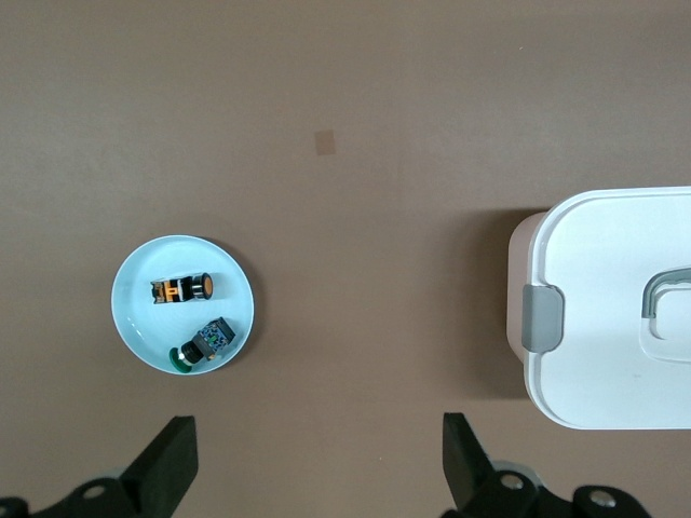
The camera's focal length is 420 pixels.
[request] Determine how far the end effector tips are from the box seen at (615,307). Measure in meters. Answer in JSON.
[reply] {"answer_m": 0.35}
